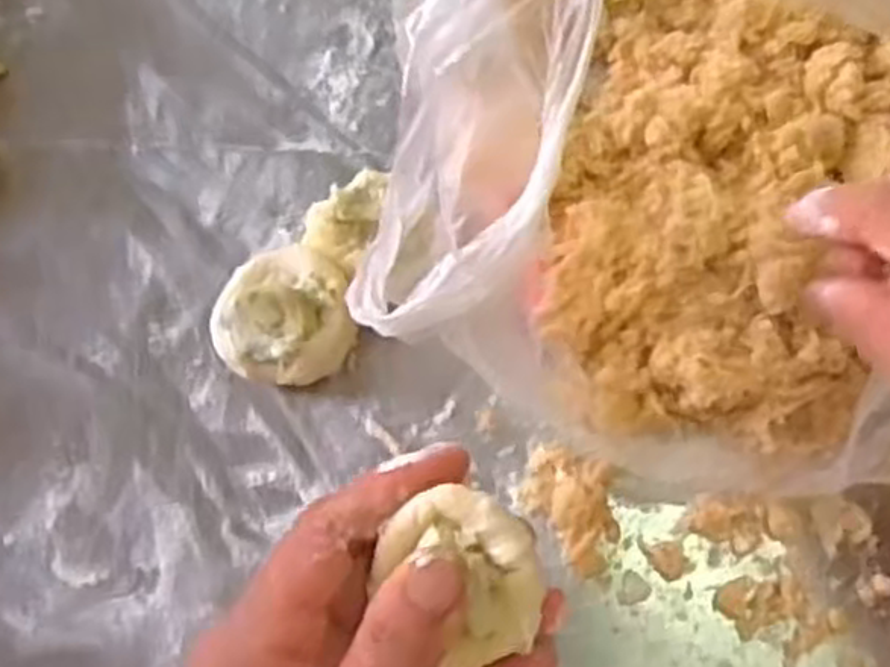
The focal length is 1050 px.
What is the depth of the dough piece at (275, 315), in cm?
38.8
